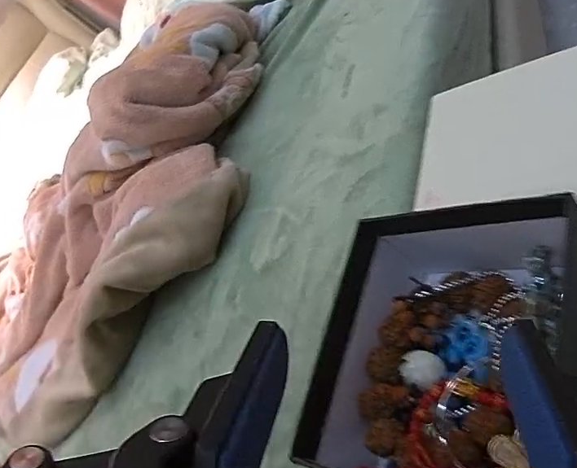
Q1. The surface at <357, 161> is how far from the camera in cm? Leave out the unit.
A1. 37.0

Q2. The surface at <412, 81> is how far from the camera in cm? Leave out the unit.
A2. 38.7

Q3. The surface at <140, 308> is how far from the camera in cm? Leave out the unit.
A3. 49.1

